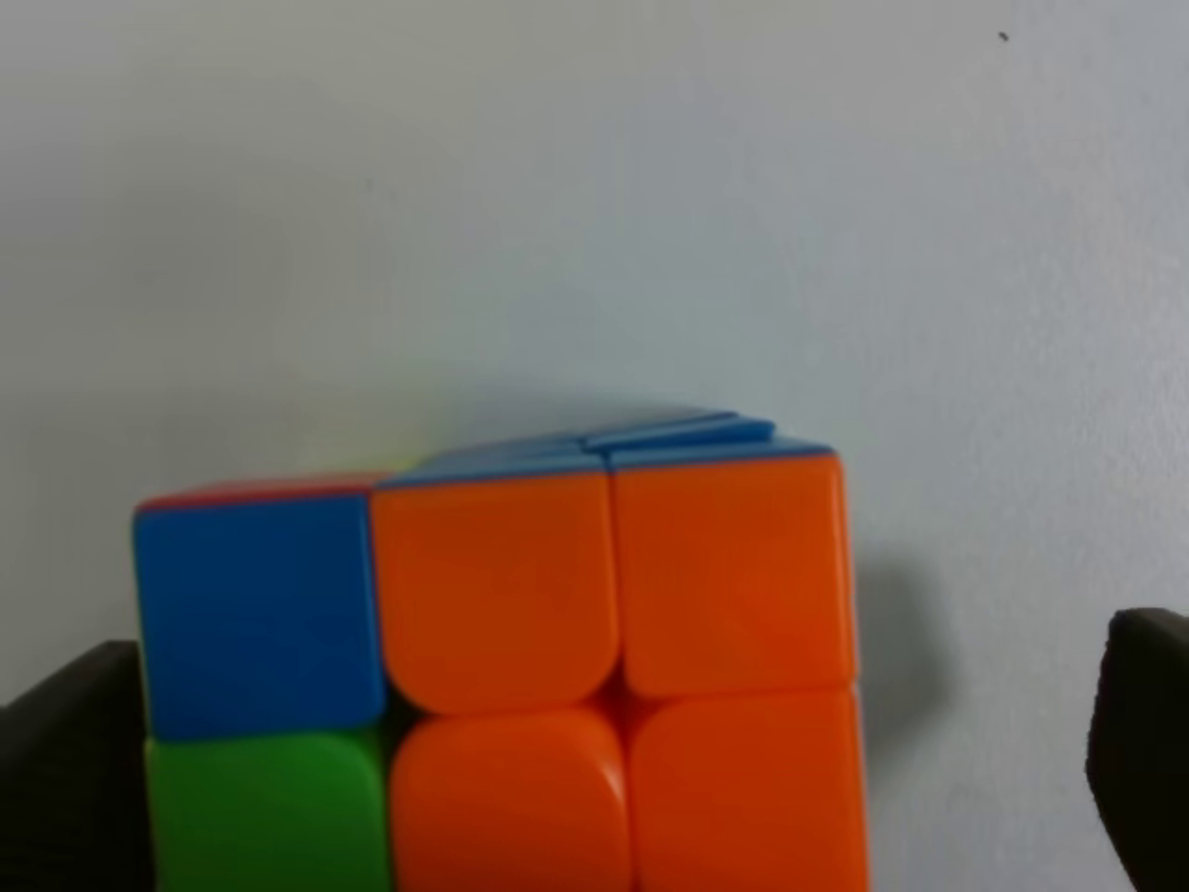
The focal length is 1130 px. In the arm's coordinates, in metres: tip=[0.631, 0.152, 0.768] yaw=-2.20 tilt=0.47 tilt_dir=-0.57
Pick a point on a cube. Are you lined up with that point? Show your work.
Cube: at (614, 634)
Where the gripper would land: (634, 711)
Error right in the image: about -0.002 m
Error up in the image: about 0.011 m
Image right, in the arm's axes = (cos(yaw), sin(yaw)) = (cos(-2.20), sin(-2.20)) = (-0.589, -0.808)
Image up, in the arm's axes = (-sin(yaw), cos(yaw)) = (0.808, -0.589)
Move = error right * image right + error up * image up = -0.002 * (-0.589, -0.808) + 0.011 * (0.808, -0.589) = (0.010, -0.005) m
Goal = tip + move = (0.631, 0.152) + (0.010, -0.005) = (0.641, 0.147) m
Length of the move = sqrt(0.010^2 + (-0.005)^2) = 0.011 m
Lined up (within 0.02 m)? 0.011 < 0.02, so yes
